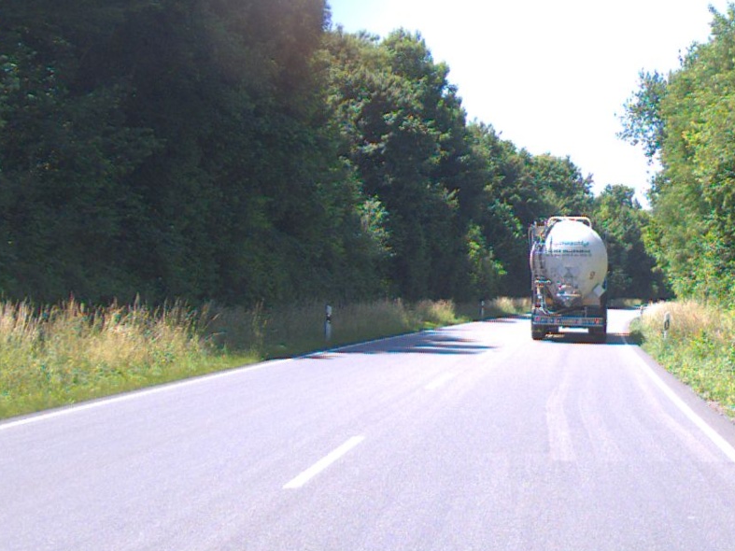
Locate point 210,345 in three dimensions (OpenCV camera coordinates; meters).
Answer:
(-3.28, 1.41, 32.75)

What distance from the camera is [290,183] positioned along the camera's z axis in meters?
52.6

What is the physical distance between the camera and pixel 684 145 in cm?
7224

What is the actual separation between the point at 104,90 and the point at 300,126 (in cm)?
1025

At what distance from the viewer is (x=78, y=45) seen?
41.7m

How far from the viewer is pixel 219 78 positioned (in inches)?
1655

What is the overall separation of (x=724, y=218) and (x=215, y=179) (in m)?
25.1

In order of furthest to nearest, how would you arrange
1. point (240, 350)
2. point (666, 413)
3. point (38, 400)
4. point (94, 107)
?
1. point (94, 107)
2. point (240, 350)
3. point (38, 400)
4. point (666, 413)

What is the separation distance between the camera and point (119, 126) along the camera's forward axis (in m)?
40.7

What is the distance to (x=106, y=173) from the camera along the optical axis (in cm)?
3807

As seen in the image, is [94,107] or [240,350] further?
[94,107]

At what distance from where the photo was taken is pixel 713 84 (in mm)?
66185

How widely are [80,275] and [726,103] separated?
118ft

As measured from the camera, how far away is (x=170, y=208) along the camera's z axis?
41.7 meters

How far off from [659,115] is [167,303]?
44580 mm

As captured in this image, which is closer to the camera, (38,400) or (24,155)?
(38,400)

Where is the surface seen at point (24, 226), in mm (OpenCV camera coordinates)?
(-7563, -1049, 35219)

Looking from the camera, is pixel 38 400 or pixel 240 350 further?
pixel 240 350

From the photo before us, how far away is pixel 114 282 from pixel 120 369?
12.5 meters

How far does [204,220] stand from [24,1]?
11409 mm

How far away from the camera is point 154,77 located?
4409 cm

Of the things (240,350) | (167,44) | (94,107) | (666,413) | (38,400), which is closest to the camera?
(666,413)

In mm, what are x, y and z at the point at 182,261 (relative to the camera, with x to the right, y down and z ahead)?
(-5099, -361, 43438)
